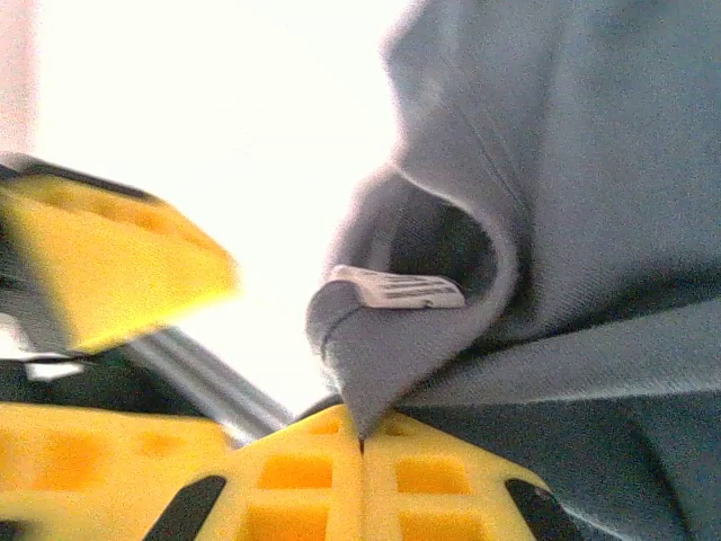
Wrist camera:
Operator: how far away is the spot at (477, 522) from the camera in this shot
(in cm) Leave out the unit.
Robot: 5.8
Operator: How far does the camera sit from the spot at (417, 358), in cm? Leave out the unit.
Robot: 9.2
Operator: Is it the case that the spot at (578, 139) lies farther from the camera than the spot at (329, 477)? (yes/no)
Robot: Yes.
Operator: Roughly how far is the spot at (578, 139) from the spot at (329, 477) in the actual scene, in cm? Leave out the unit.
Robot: 12.6
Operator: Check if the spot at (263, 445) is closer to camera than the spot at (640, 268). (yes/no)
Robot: Yes.
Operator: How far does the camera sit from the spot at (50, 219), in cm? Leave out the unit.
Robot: 12.0
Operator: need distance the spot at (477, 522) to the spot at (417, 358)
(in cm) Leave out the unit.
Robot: 3.7
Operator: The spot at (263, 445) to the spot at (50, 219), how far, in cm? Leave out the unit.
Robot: 9.4
